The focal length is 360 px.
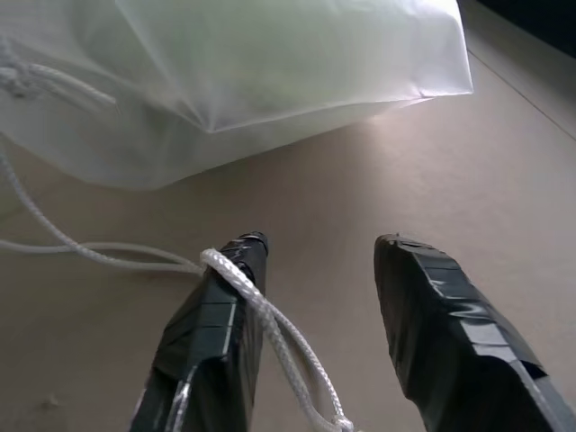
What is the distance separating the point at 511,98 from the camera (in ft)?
0.747

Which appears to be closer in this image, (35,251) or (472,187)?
(35,251)

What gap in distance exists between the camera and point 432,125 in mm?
202

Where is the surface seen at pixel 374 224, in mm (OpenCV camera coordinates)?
(42, 4, 164)

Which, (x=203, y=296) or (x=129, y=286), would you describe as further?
(x=129, y=286)

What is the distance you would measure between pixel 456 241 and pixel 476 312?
0.115m

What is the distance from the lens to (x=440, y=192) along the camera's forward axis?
17.9cm

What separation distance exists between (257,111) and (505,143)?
163mm

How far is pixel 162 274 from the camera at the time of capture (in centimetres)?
13.6

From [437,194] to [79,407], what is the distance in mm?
172

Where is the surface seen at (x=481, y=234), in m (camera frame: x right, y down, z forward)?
(0.095, 0.008, 0.169)

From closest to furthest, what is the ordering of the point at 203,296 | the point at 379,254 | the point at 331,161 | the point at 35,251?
the point at 203,296
the point at 379,254
the point at 35,251
the point at 331,161

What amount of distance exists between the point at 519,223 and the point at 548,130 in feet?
0.283

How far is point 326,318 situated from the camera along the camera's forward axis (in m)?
0.132

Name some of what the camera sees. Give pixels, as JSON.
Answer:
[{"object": "towel", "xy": [271, 54]}]

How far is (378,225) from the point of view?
0.539ft

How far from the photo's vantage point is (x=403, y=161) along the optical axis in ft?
0.609

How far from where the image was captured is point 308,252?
150 millimetres
